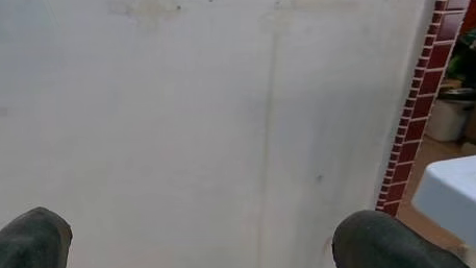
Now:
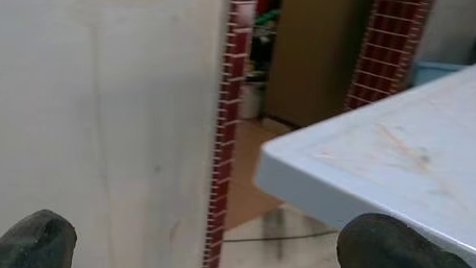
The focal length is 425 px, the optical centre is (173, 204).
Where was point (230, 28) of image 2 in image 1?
[428, 40]
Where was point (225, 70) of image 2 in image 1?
[414, 85]
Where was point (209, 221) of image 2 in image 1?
hidden
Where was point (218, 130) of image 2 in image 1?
[394, 148]
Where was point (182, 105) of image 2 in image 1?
[358, 118]
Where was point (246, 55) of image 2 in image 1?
[444, 70]
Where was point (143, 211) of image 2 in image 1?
[297, 218]
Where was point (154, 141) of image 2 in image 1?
[321, 151]
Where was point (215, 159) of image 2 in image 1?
[385, 178]
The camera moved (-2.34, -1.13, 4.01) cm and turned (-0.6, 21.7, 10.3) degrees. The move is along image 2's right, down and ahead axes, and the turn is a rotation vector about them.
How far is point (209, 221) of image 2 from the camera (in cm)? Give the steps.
Same point in image 1: hidden, so can't triangulate
Estimated depth ≈ 109.2 cm
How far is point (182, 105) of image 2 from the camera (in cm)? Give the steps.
Same point in image 1: (358, 118)
Lens distortion: small
With the camera's turn undone = (358, 118) rotated by (0.6, -21.7, -10.3) degrees = (171, 105)
Disparity in x = 171 - 182 = -11 px
Pixels from centre = 171 - 173 = -2 px
Depth = (focal length · move right - pixels from centre · move ahead) / disparity = (425 · (-2.34) - (-2) · 4.01) / (-11) = (-994.5 - (-8.02)) / (-11) = -986.48 / (-11) = 89.7 cm
